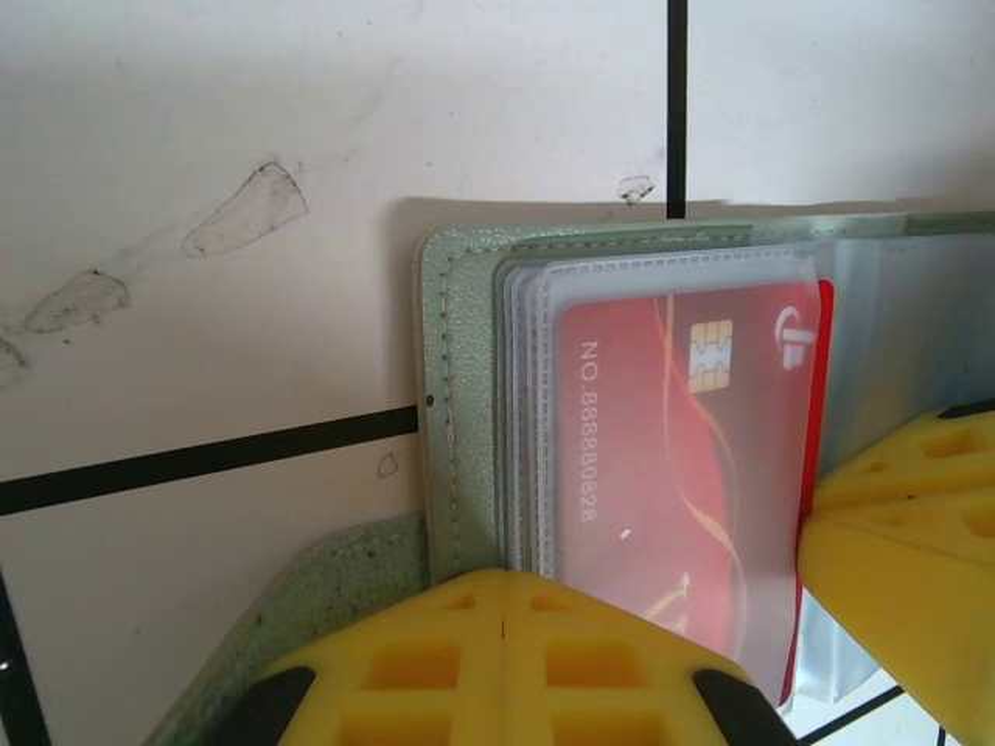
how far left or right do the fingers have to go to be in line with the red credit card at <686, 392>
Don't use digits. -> Three centimetres right
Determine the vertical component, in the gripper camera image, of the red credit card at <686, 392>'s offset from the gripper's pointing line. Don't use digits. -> Three centimetres up
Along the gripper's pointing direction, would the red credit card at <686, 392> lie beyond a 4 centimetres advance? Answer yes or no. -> No
